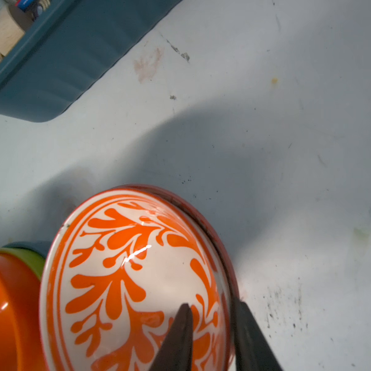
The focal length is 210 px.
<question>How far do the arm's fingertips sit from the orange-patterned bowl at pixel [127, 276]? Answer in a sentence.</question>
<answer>Right now, the orange-patterned bowl at pixel [127, 276] is 2.6 inches from the gripper tips.</answer>
